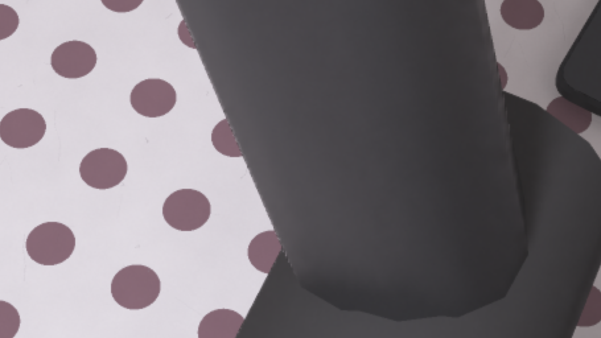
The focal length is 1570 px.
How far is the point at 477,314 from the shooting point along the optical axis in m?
0.376

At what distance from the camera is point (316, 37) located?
0.291 metres

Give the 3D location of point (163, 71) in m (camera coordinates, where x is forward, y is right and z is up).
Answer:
(0.634, -0.055, 0.039)

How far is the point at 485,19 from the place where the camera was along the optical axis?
33.2 centimetres

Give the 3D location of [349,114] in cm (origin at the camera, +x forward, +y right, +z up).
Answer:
(30.9, 1.0, 1.1)

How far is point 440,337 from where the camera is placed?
14.57 inches

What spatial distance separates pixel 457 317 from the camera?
374 millimetres

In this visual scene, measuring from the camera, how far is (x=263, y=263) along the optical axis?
0.593 metres

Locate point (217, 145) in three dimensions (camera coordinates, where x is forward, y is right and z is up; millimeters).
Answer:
(618, -33, 9)

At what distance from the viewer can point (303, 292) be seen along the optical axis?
1.252 feet

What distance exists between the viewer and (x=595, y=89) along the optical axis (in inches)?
24.68

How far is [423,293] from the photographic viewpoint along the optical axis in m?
0.363
